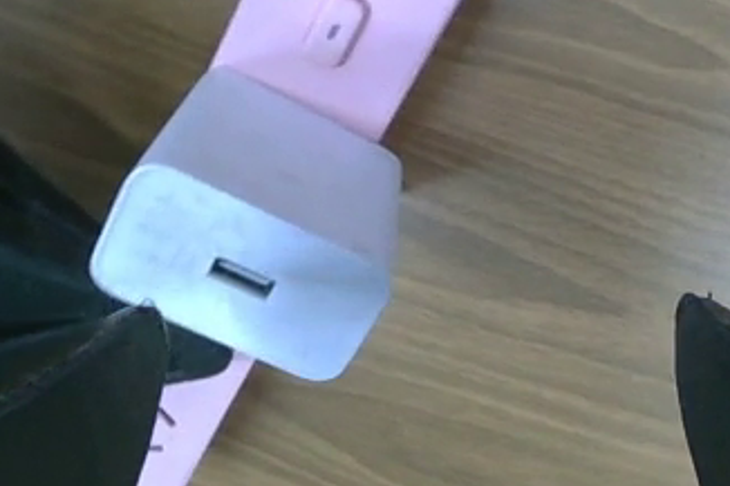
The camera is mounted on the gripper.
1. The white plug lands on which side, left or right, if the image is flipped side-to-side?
right
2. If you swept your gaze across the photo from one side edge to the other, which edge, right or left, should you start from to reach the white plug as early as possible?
left
